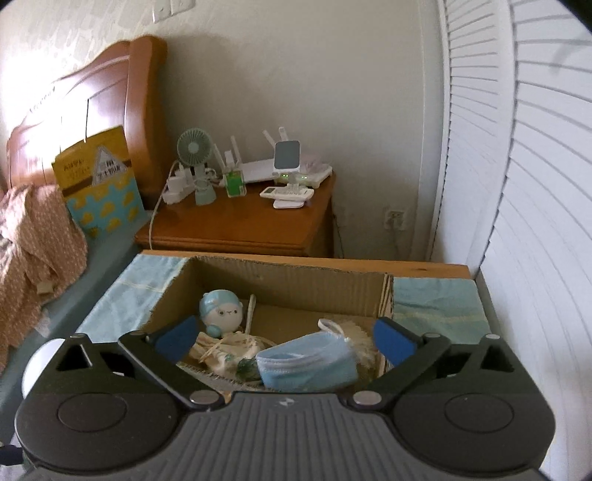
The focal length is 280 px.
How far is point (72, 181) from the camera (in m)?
0.600
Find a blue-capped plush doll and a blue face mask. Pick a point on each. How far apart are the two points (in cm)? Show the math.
Blue-capped plush doll: pixel (221, 313), depth ≈ 26.9 cm
Blue face mask: pixel (306, 366), depth ≈ 20.4 cm
Difference in the image plane ≈ 8.6 cm
Depth difference = 26.9 - 20.4 = 6.5 cm
Total distance = √(difference in the image plane² + depth difference²) = √(8.6² + 6.5²) = 10.8 cm
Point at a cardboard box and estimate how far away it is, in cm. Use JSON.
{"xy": [281, 276], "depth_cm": 29.3}
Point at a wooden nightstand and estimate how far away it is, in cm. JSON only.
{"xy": [241, 229], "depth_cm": 60.0}
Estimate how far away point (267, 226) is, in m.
0.595
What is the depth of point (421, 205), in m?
0.808
